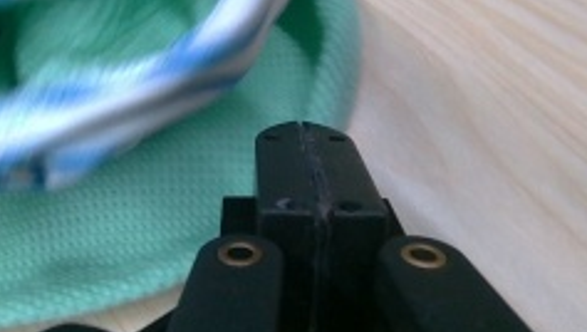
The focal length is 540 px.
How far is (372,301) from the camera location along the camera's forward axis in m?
0.076

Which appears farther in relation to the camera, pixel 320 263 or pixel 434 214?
pixel 434 214

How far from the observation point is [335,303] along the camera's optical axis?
7.7 cm

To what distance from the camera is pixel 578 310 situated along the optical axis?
0.416ft

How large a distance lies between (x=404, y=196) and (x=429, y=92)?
0.032 metres

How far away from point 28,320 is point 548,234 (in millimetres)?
116

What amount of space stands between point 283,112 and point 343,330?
6.7cm

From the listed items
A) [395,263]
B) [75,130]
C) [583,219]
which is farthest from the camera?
[583,219]

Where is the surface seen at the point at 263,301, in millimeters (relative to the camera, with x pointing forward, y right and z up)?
(62, -4, -15)

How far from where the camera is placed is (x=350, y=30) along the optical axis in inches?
6.11

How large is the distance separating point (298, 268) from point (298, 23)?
95 millimetres

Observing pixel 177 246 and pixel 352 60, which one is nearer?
pixel 177 246

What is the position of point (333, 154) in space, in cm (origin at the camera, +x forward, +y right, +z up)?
(9.0, 0.6, 0.2)

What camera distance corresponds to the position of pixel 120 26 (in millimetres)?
155

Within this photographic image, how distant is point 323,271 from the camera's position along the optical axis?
76 mm

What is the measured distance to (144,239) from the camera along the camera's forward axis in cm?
11.1

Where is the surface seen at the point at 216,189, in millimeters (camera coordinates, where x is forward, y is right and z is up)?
(117, -17, -5)

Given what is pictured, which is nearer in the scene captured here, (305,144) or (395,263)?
(395,263)

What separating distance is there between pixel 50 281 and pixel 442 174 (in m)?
0.095

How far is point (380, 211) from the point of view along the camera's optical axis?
75 mm

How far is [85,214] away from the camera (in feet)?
0.375

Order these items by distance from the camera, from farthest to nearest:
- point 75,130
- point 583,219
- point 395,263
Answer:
point 583,219
point 75,130
point 395,263
